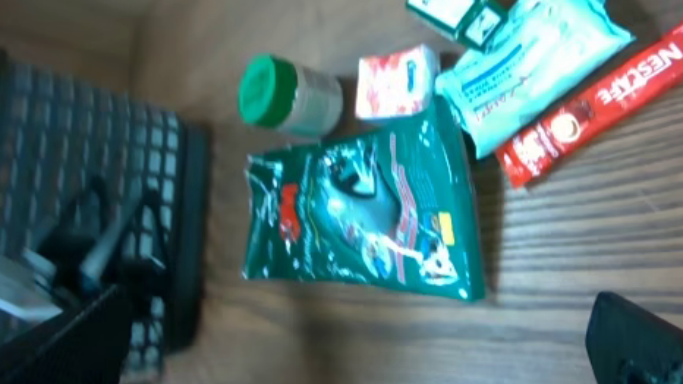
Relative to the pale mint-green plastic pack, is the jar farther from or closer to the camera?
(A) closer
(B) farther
B

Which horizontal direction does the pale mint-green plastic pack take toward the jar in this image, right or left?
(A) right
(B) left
B

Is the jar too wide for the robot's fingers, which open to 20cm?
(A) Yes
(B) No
B

